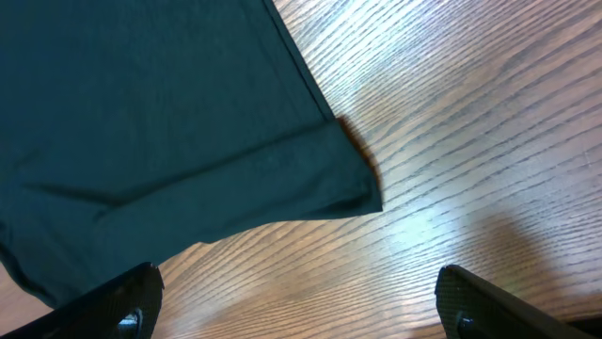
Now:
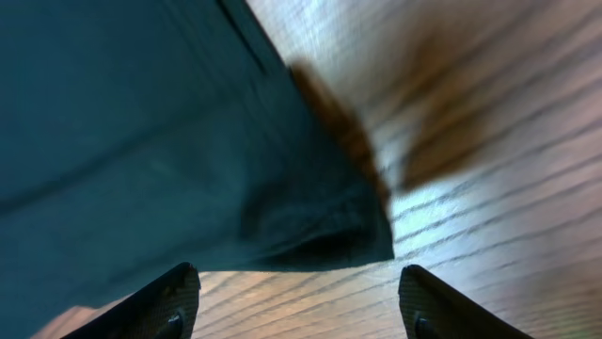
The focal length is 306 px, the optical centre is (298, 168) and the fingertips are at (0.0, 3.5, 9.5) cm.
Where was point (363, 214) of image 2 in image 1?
[367, 185]
